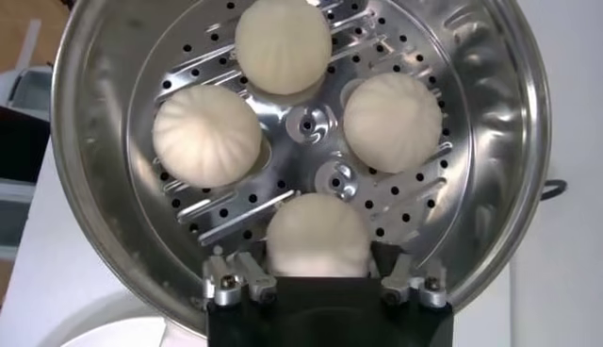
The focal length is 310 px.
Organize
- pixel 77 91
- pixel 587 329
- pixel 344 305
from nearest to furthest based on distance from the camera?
pixel 344 305, pixel 77 91, pixel 587 329

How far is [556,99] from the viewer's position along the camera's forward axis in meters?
0.36

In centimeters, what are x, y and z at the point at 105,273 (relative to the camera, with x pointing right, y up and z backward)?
(-23.3, -11.5, -35.6)

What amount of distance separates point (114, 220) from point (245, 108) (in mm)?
110

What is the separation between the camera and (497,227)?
18.8 centimetres

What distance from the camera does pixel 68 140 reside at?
0.569 feet

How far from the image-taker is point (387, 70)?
263mm

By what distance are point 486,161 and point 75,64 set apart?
28.1 centimetres

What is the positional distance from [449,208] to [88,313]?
15.64 inches

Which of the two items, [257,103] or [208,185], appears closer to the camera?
[208,185]

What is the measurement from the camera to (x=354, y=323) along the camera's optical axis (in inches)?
5.28

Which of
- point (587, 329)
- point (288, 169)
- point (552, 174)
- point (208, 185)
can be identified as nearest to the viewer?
point (208, 185)

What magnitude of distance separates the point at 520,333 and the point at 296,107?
37.2 centimetres

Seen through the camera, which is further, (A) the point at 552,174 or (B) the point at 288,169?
(A) the point at 552,174

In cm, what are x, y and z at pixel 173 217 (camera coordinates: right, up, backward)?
(-10.0, -3.2, -23.4)

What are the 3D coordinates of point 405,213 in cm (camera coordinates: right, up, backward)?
(8.0, -3.1, -24.7)

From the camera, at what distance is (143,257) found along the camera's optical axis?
0.19m

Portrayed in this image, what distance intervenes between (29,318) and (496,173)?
0.48m

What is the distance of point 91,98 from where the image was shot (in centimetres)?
19.4

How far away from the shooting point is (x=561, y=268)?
325 mm

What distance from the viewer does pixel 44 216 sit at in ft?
1.19

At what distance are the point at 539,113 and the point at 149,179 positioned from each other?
27.2 centimetres

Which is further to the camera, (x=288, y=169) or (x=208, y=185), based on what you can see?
(x=288, y=169)
